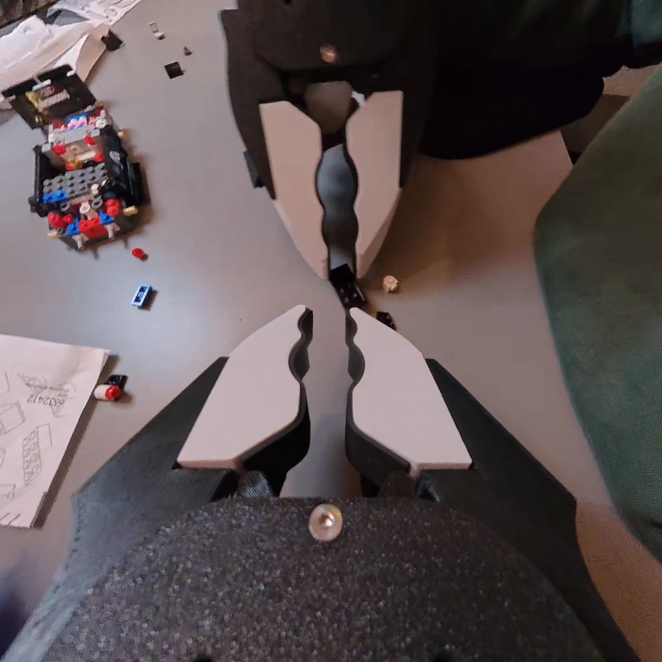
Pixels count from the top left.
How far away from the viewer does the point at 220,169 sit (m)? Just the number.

0.241

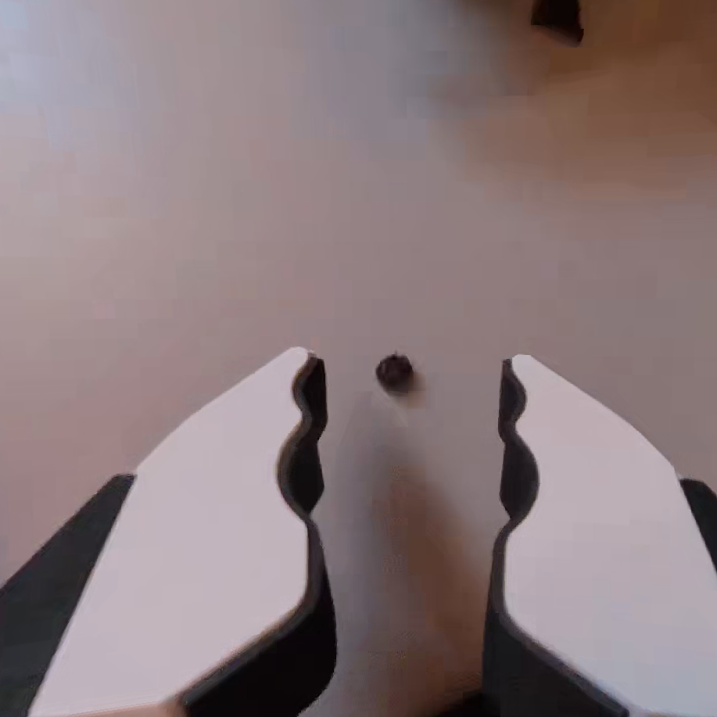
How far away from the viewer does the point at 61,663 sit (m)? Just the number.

0.067

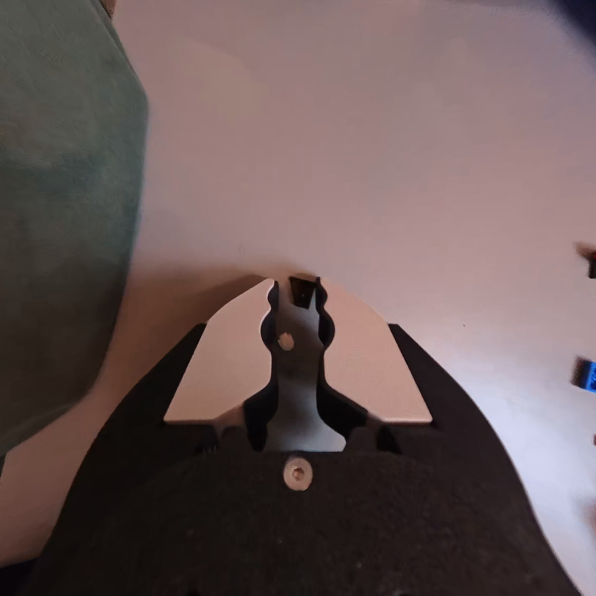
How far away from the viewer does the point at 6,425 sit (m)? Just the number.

0.108

